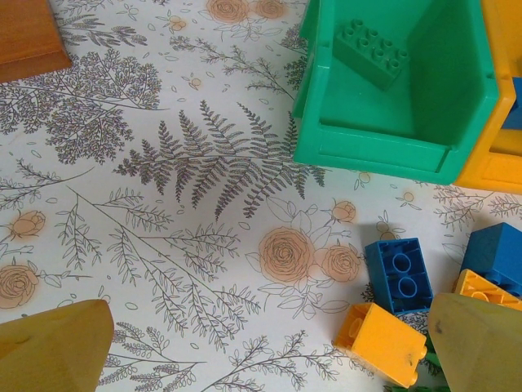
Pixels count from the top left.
Q1. Suppose a toy car drives from the blue brick at pixel (400, 279) straight to the photo's right side. Does it have to cross the middle of the photo?
A1. no

Q2. Scanning this photo from bottom to top, which do you reach first, the blue brick at pixel (400, 279) or the green lego at pixel (369, 53)?
A2. the blue brick

